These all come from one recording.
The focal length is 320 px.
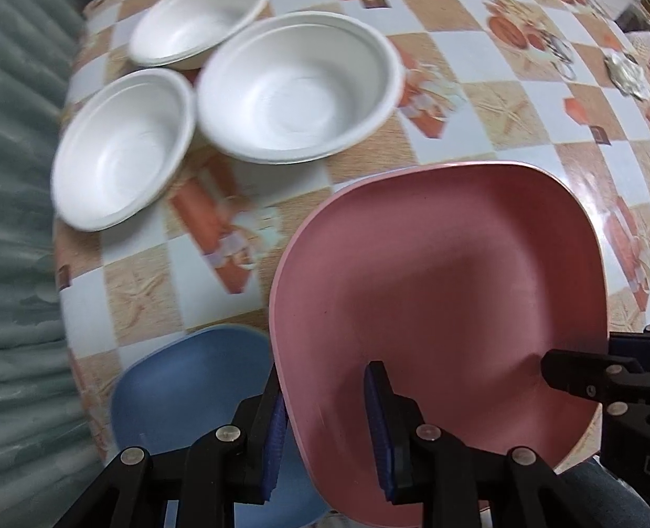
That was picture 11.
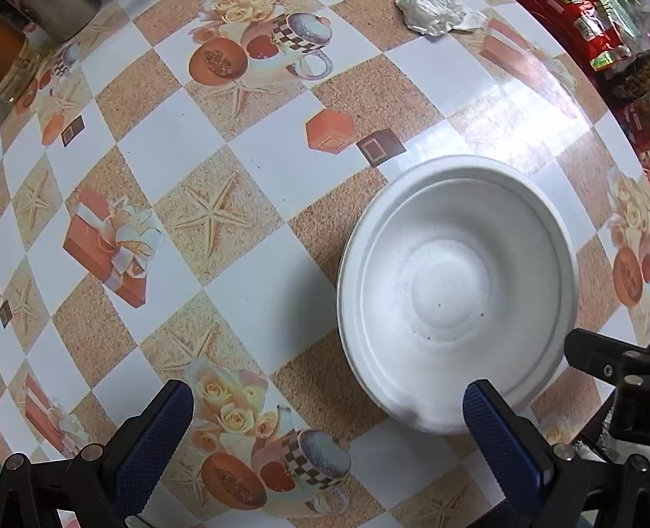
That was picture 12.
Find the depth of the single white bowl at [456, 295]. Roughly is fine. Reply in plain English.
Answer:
About 0.18 m from the camera.
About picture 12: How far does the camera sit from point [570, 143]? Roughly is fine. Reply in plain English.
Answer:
Around 0.19 m.
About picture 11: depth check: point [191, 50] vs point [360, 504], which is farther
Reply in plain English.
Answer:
Point [191, 50] sits farther back.
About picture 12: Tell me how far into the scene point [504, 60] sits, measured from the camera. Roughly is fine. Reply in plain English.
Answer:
Looks like 0.19 m.
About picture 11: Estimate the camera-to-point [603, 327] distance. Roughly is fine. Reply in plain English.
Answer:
Somewhere near 0.11 m.
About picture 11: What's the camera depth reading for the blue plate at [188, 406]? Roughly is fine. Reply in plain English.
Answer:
The depth is 0.21 m.
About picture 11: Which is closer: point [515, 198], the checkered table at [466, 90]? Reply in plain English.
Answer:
Point [515, 198] is closer.
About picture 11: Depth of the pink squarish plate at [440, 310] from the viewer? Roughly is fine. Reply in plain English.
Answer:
0.14 m.
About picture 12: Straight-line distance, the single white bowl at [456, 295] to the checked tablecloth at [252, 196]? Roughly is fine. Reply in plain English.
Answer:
Approximately 0.14 m.
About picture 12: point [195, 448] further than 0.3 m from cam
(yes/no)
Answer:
No
